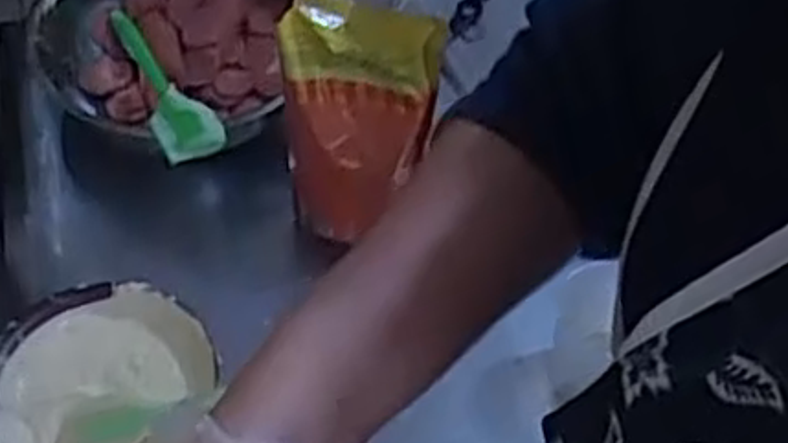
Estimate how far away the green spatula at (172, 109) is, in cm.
103.0
